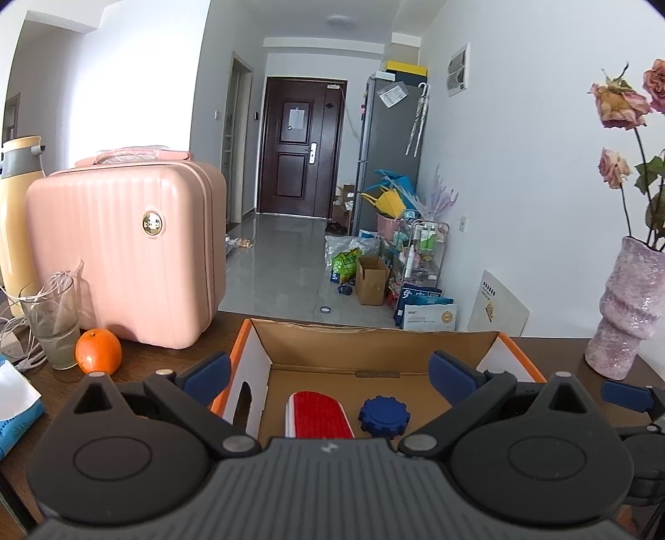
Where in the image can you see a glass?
(54,328)

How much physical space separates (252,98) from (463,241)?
3288mm

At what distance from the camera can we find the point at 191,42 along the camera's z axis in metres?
1.844

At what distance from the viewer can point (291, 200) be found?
178.81 inches

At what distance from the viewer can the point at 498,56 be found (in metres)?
1.128

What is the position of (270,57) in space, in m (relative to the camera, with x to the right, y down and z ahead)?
(-0.880, -3.203, 3.637)

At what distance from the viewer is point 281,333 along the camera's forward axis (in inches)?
13.98

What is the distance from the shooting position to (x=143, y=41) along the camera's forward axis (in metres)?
1.783

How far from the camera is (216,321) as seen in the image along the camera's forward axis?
0.450 m

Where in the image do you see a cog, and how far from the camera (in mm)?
[383, 416], 295 mm

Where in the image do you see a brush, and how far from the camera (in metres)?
[318, 418], 0.246 metres

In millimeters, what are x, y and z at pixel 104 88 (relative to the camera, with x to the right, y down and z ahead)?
(-2131, -1781, 1924)

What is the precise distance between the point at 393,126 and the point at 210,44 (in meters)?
1.848

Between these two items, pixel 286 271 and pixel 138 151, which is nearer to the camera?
pixel 138 151

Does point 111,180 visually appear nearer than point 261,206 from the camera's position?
Yes

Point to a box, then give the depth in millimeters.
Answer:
(258, 374), 318 millimeters

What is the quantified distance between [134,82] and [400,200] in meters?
2.599

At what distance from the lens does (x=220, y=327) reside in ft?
1.443

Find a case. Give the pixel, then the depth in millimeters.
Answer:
(125,258), 305 millimeters

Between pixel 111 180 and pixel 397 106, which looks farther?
pixel 397 106

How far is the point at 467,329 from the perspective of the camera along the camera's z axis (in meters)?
1.437

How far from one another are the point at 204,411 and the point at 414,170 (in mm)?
2950
